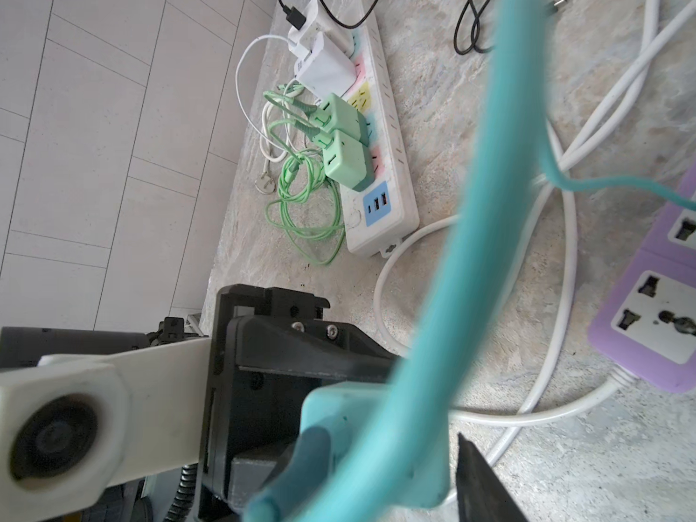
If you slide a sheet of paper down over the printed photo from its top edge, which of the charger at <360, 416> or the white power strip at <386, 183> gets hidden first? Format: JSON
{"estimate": "the white power strip"}

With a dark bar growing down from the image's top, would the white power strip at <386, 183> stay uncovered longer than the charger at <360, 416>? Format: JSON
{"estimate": "no"}

